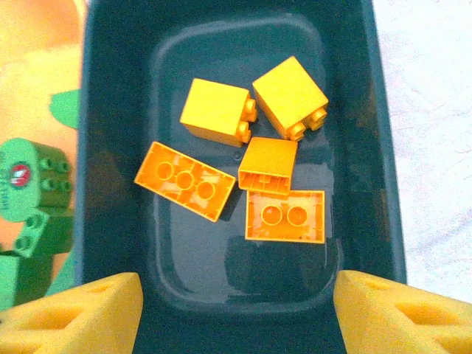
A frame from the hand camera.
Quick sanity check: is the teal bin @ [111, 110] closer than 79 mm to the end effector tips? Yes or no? no
